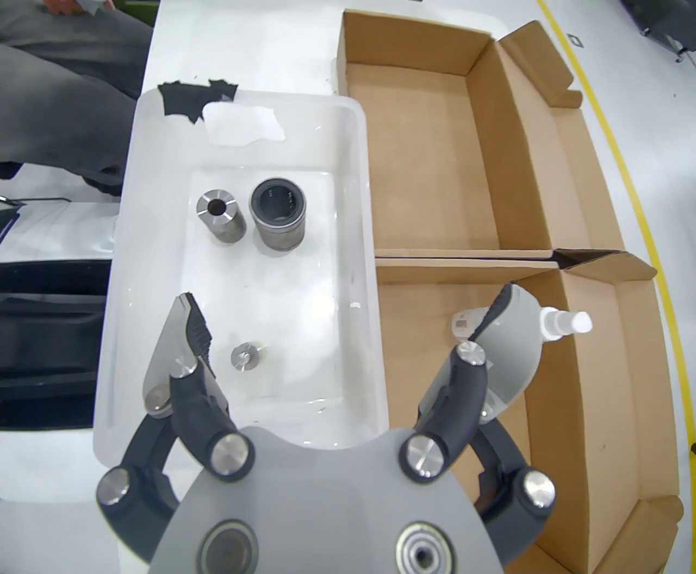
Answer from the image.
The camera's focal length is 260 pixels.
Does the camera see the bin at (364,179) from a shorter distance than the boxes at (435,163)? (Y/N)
Y.

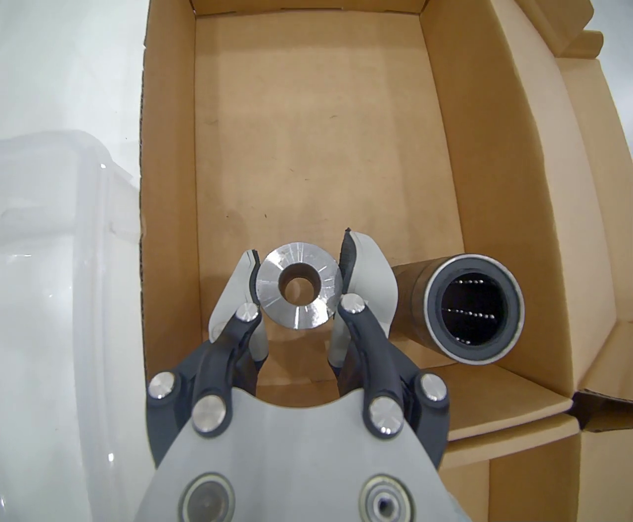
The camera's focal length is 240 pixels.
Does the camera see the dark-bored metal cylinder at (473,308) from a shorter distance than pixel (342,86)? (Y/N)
Y.

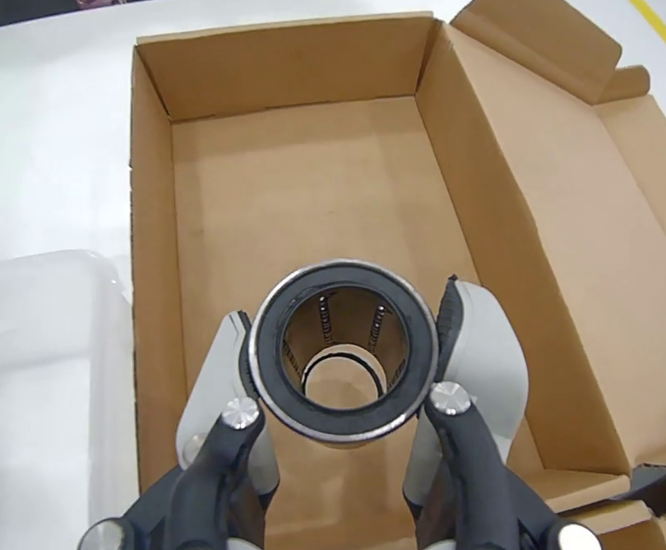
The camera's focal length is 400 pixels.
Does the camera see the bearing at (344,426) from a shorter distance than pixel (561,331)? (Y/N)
Y.

